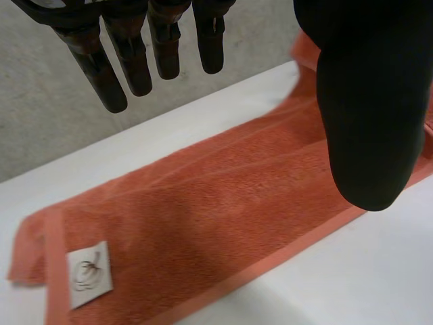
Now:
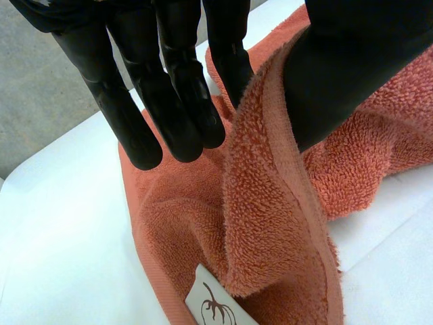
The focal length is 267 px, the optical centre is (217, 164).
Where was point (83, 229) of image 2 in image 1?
out of view
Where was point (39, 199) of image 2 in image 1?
out of view
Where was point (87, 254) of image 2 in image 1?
out of view
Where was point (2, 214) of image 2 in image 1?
out of view
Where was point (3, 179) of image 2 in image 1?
out of view
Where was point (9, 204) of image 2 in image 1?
out of view
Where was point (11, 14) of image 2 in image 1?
out of view
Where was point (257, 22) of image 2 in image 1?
[148, 131]
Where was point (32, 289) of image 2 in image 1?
out of view
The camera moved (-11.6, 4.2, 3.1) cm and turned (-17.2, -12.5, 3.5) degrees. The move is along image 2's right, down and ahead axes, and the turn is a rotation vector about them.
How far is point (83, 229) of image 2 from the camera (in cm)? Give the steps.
Same point in image 1: out of view, so can't triangulate
Depth by eye ≈ 29.9 cm
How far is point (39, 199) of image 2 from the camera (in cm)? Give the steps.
Same point in image 1: out of view, so can't triangulate
Depth by eye ≈ 39.2 cm
